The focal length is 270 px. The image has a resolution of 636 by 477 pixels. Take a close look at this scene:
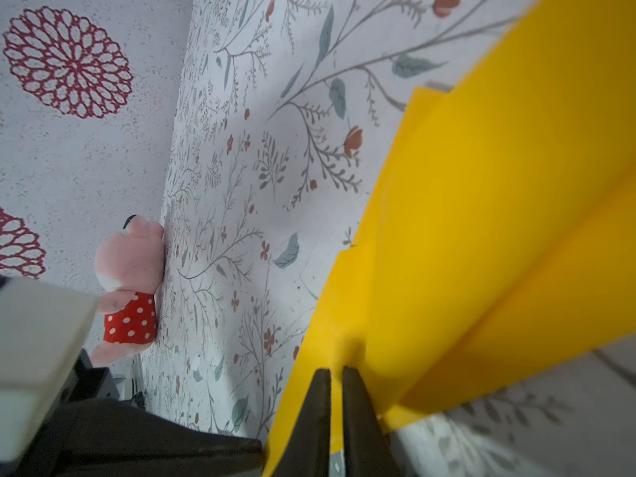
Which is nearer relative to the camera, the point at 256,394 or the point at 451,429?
the point at 451,429

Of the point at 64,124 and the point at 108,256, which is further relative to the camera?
the point at 64,124

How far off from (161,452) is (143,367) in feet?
1.595

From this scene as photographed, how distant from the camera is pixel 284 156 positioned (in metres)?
0.162

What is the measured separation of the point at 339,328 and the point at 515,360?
58 millimetres

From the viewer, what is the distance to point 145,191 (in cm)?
61.7

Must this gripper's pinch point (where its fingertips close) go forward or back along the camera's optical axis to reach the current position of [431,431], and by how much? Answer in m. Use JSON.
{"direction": "back", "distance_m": 0.021}

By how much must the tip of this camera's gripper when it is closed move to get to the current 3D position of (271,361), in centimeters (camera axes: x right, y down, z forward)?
(-3.2, 1.4, 5.5)

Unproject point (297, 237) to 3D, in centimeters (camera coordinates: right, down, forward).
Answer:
(-1.0, -0.1, 14.1)

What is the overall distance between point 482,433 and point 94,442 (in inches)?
5.62

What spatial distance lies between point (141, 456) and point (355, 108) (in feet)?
0.536

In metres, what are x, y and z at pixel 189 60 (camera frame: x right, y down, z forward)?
(-0.232, -0.305, 0.499)

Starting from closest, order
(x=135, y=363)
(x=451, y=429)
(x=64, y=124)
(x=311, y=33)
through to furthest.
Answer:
(x=451, y=429) < (x=311, y=33) < (x=64, y=124) < (x=135, y=363)

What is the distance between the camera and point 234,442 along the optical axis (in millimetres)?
136

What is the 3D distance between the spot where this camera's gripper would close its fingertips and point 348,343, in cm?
1.3

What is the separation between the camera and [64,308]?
0.267 feet

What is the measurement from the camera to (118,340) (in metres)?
0.405

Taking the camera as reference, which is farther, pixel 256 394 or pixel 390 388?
pixel 256 394

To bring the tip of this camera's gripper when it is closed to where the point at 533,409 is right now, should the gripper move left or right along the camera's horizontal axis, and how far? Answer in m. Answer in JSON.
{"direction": "right", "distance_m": 0.041}

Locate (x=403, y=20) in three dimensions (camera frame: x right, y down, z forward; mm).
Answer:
(32, -77, 95)

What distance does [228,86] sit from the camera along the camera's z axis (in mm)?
275

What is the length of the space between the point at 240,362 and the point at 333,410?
0.102 metres

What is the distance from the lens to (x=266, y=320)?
15.9 centimetres

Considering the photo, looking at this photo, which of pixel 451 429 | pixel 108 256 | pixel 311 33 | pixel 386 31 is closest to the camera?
pixel 451 429

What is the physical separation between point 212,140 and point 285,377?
0.255 metres

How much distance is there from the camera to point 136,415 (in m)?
0.128

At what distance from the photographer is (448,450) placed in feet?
0.229
